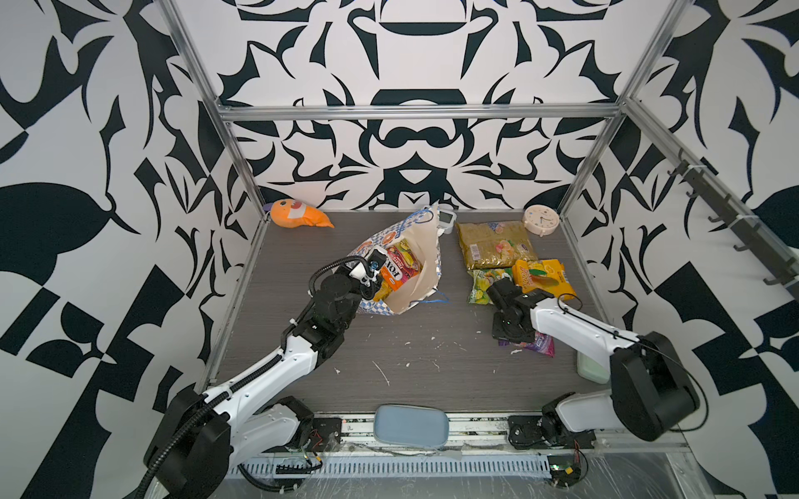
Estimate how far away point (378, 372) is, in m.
0.854
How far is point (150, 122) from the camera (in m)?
0.718
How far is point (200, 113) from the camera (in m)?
0.902
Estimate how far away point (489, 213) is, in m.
1.232
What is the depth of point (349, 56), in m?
0.852
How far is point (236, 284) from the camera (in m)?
1.090
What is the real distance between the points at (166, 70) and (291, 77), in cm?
29.1
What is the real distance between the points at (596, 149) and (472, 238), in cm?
49.5
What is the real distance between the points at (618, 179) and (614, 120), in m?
0.180
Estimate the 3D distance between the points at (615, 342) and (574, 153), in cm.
81.0
